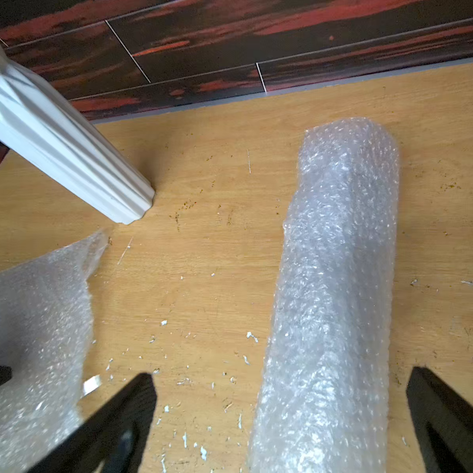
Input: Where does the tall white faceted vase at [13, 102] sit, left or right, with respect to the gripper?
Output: left
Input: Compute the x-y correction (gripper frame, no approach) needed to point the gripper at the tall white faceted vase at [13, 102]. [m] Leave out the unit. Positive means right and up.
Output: (-0.266, 0.080)
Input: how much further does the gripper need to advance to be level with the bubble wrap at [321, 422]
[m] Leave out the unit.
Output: 0.043
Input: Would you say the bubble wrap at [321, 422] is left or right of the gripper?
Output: right
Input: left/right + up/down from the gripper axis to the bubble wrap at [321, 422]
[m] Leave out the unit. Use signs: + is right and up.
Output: (0.029, -0.095)
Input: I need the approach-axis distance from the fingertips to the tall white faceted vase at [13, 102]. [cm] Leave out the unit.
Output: 22.8
